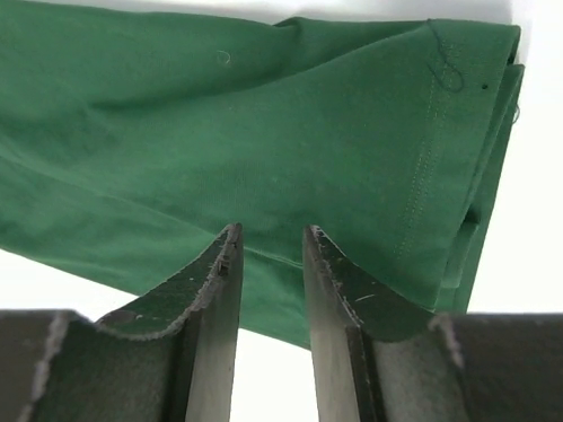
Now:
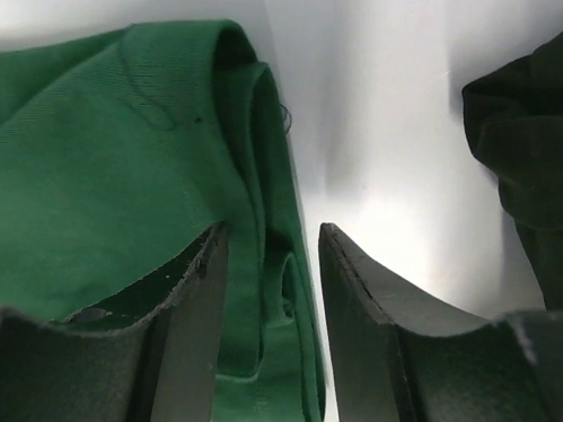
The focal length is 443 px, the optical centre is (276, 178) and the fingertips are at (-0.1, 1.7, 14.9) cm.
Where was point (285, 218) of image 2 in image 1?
[483, 196]
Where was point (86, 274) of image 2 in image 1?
[302, 202]
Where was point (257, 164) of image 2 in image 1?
[497, 137]
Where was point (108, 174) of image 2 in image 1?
[368, 122]
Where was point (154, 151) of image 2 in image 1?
[424, 109]
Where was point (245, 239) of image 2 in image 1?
[455, 199]
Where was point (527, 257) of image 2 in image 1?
out of view
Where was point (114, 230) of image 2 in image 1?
[344, 170]
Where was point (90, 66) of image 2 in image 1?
[404, 37]
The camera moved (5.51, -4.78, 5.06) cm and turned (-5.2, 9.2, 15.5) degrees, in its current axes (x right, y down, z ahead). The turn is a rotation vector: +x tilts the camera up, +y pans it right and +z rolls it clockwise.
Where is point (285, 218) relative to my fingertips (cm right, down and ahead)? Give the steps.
Match in image 1: (483, 196)
Lens distortion: small
With the camera's turn undone = (483, 196) rotated by (5.2, -9.2, -15.5) degrees = (396, 112)
Shift in x = 396 - 285 = 111 px
Pixels from centre = 396 - 276 = 120 px
Depth = (focal length * move right - pixels from centre * move ahead) / shift = (443 * 5.51 - 120 * 5.06) / 111 = (2440.93 - 607.2) / 111 = 1833.73 / 111 = 16.5 cm
Right of the camera = (x - centre x) * depth / focal length = (285 - 276) * 16.5 / 443 = 0.3 cm
Down from the camera = (y - centre y) * depth / focal length = (218 - 178) * 16.5 / 443 = 1.5 cm
Offset = (right, down, depth) - fingertips = (0.3, 1.5, 16.5) - (-0.1, 1.7, 14.9) = (0.4, -0.2, 1.6) cm
Between the fingers? maybe
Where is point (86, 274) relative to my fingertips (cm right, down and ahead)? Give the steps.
Match in image 1: (302, 202)
Lens distortion: small
With the camera's turn undone = (302, 202) rotated by (5.2, -9.2, -15.5) degrees = (232, 164)
Shift in x = 232 - 86 = 146 px
Pixels from centre = 232 - 276 = -44 px
Depth = (focal length * move right - pixels from centre * move ahead) / shift = (443 * 5.51 - (-44) * 5.06) / 146 = (2440.93 - (-222.64)) / 146 = 2663.57 / 146 = 18.2 cm
Right of the camera = (x - centre x) * depth / focal length = (86 - 276) * 18.2 / 443 = -7.8 cm
Down from the camera = (y - centre y) * depth / focal length = (274 - 178) * 18.2 / 443 = 3.9 cm
Offset = (right, down, depth) - fingertips = (-7.8, 3.9, 18.2) - (-0.1, 1.7, 14.9) = (-7.7, 2.2, 3.3) cm
Between the fingers? no
